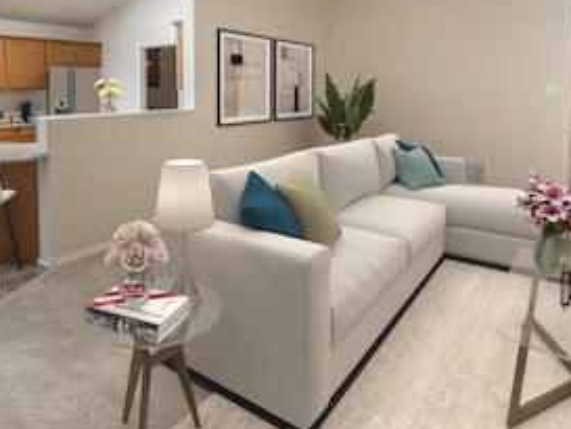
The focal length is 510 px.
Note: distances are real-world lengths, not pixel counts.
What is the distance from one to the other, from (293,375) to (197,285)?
56cm

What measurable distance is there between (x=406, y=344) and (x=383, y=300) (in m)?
0.28

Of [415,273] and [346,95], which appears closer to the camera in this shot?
[415,273]

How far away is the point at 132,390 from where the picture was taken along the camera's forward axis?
80.4 inches

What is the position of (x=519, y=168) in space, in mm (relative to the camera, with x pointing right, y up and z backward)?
(2555, 525, -5554)

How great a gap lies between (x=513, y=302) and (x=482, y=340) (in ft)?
1.68

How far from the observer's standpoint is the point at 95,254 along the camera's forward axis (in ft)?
13.7

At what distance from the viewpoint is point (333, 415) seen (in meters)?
2.18

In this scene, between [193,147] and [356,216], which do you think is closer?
[356,216]

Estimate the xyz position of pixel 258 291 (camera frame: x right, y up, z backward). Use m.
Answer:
(-0.11, -0.30, -2.06)

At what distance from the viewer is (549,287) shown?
97.0 inches

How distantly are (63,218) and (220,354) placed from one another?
88.5 inches

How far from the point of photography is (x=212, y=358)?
2301 mm

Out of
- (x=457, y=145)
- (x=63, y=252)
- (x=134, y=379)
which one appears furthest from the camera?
(x=457, y=145)

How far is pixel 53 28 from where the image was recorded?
7.08m

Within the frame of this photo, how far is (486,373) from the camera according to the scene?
248cm

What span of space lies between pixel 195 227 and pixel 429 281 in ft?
6.79

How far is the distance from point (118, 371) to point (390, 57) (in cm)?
502

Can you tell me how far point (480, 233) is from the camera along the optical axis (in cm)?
377

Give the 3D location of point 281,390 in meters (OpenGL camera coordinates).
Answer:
(-0.02, -0.68, -2.04)

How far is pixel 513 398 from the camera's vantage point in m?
2.12

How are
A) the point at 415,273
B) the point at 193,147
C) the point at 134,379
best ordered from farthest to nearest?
the point at 193,147, the point at 415,273, the point at 134,379

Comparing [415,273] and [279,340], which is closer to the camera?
[279,340]
